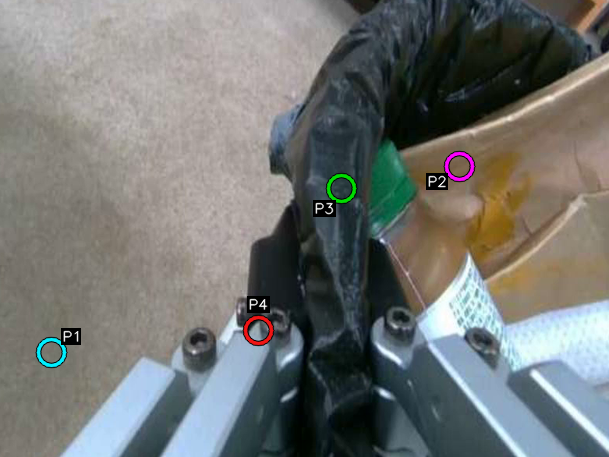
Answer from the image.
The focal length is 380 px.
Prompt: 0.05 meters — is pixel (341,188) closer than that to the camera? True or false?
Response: false

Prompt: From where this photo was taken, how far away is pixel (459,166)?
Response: 0.150 meters

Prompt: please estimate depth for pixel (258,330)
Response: 0.094 meters

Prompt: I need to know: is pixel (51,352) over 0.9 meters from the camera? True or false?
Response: false

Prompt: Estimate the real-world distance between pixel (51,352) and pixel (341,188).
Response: 0.453 meters

